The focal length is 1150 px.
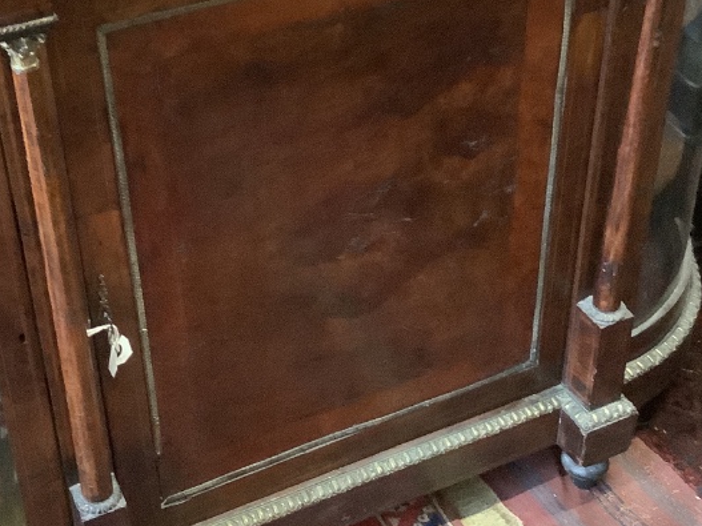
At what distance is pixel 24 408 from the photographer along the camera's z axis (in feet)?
3.59

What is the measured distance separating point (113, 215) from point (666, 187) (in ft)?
2.34

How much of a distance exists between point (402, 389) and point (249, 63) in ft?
1.55

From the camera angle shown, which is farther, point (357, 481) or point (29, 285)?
point (357, 481)

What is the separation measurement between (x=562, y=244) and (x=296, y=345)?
333 mm

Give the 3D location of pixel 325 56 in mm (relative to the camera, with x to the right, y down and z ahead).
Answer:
(-23, -190, 1048)

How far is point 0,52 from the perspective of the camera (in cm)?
89

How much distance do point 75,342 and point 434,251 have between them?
0.41 m

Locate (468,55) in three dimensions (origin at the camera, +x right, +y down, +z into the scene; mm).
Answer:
(115, -204, 1128)

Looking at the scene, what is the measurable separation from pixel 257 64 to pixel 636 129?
1.44 feet

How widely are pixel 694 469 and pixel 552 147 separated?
538 millimetres

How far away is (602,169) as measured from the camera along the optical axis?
1284 mm

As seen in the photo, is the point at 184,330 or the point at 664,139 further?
the point at 664,139

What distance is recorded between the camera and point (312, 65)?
1.05m

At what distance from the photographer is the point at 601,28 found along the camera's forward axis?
1.19 meters

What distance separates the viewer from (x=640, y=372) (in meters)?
1.48

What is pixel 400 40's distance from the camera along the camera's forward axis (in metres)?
1.08

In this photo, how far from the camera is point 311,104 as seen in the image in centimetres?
107

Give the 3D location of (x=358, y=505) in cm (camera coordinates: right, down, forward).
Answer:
(1, 28, 135)

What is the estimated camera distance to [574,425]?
1.43m
